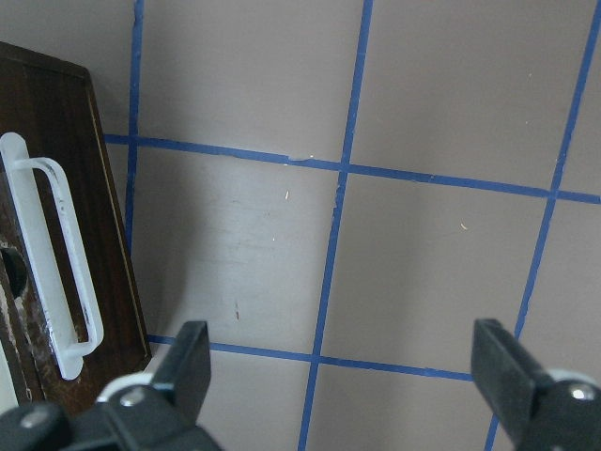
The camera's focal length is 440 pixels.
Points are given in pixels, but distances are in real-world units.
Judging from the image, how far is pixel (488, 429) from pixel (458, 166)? That's roughly 34.0 centimetres.
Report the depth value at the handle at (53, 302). Depth: 35.4 centimetres.
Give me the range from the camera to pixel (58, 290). It's about 36.1 centimetres away.
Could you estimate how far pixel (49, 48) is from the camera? I'd say 46.6 centimetres.
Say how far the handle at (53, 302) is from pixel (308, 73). Close to 32.5 centimetres.
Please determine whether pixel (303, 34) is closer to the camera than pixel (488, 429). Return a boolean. True
